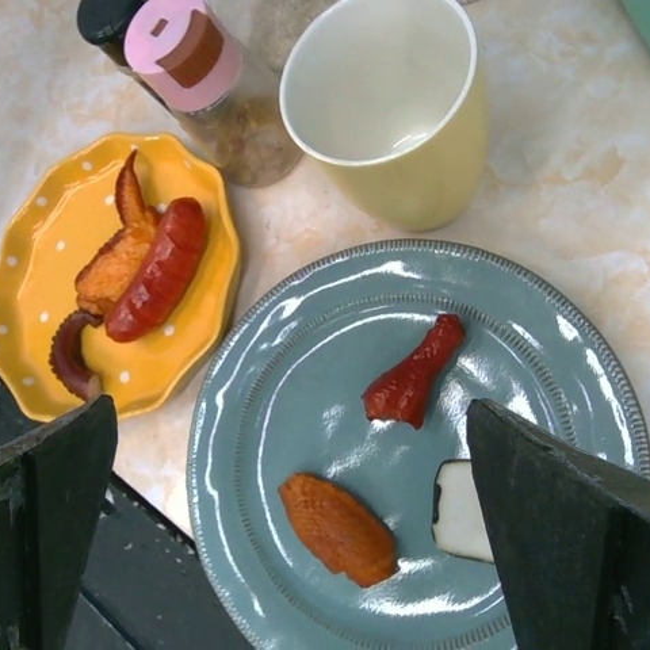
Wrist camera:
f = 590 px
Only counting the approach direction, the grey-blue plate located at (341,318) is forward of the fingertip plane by 12.3 cm.
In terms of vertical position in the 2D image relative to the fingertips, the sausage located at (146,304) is further up.
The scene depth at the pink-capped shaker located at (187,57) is 26.6 cm.
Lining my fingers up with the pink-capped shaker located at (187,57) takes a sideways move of 4.9 cm left.
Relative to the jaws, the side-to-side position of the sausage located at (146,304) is 8.7 cm left.
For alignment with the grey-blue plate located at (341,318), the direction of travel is right.
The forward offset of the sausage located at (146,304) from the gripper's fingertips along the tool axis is 14.8 cm.
